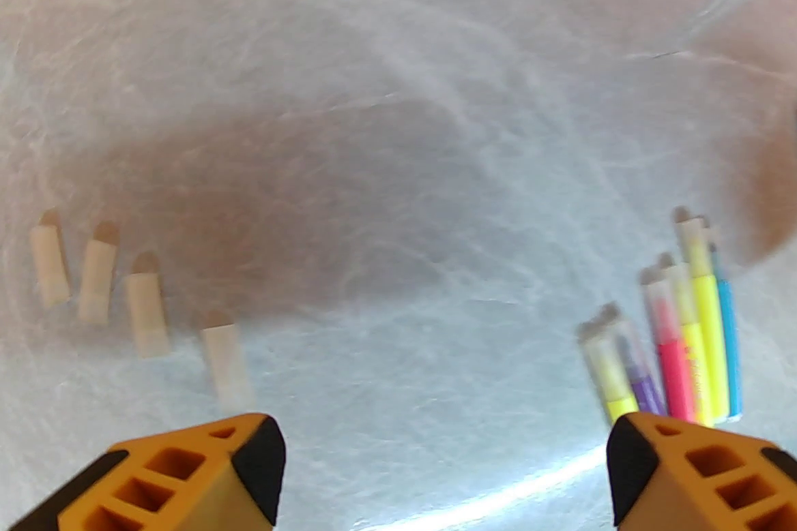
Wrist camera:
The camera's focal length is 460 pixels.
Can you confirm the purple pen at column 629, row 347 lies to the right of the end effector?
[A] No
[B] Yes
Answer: [B] Yes
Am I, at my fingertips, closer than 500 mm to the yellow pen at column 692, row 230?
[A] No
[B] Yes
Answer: [B] Yes
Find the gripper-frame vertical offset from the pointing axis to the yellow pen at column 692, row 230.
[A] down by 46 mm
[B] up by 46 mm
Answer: [A] down by 46 mm
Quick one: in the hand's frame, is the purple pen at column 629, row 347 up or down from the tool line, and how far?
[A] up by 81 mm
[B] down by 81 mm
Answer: [B] down by 81 mm
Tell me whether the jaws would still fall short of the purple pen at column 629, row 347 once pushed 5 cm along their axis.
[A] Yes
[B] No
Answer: [A] Yes
